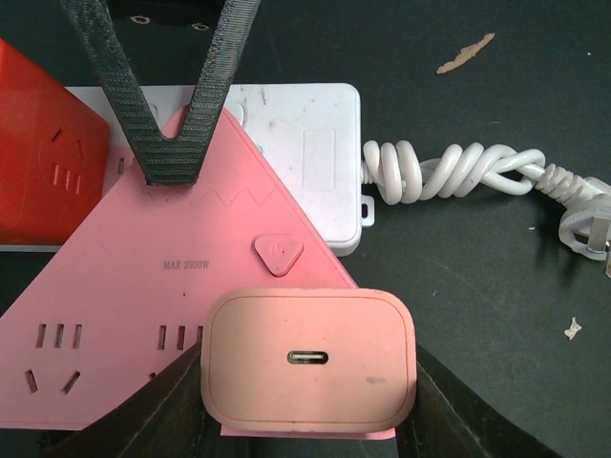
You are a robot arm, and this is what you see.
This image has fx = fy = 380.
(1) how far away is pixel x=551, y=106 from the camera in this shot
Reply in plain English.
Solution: Its depth is about 20.0 cm.
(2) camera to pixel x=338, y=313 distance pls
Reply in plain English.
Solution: About 7.6 cm.
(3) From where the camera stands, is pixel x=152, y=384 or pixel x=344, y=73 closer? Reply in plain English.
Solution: Pretty sure it's pixel x=152, y=384.
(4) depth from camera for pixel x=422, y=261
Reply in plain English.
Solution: Estimated at 18.4 cm.
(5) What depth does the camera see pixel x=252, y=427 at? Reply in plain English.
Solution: Somewhere near 7.1 cm.
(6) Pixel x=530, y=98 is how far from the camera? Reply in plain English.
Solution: The camera is 20.1 cm from pixel x=530, y=98.
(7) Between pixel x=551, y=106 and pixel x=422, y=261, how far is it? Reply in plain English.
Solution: I'd say 11.3 cm.
